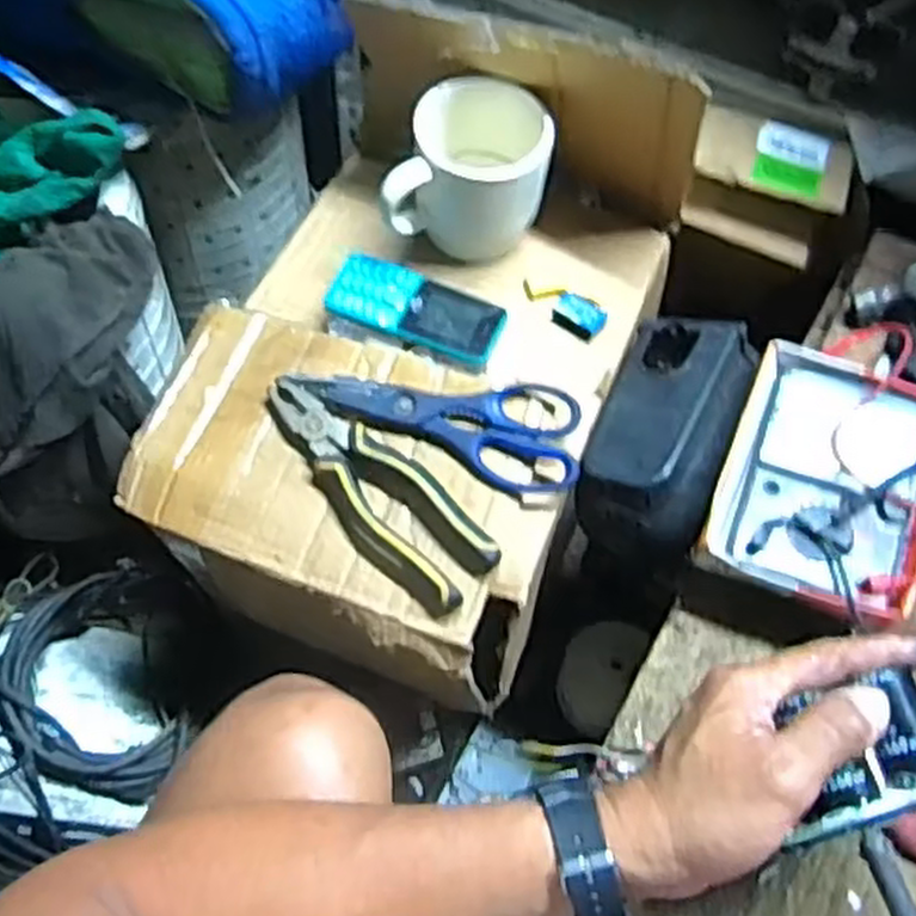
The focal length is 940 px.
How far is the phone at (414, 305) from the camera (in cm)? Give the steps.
Edge pixels: (328, 285), (498, 338)
True size across the view ≈ 12.8 cm
Size in pixels = √((498 − 328)² + (338 − 285)²) = 178 px
Depth = focal length × true size ÷ size in pixels = 940 × 12.8 ÷ 178 = 67.6 cm
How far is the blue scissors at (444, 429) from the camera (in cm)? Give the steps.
Edge pixels: (315, 397), (580, 409)
True size across the view ≈ 17.8 cm
Size in pixels = √((580 − 315)² + (409 − 397)²) = 265 px
Depth = focal length × true size ÷ size in pixels = 940 × 17.8 ÷ 265 = 63.1 cm
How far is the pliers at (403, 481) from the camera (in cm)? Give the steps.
Edge pixels: (278, 378), (478, 577)
True size across the view ≈ 18.7 cm
Size in pixels = √((478 − 278)² + (577 − 378)²) = 282 px
Depth = focal length × true size ÷ size in pixels = 940 × 18.7 ÷ 282 = 62.3 cm
